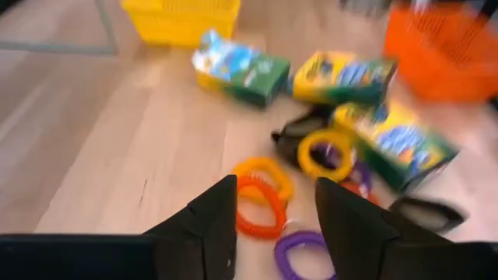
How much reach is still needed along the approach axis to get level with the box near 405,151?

17.5 cm.

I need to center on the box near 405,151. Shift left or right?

Right.

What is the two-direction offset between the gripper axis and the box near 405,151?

Right 17.0 cm; down 5.4 cm.

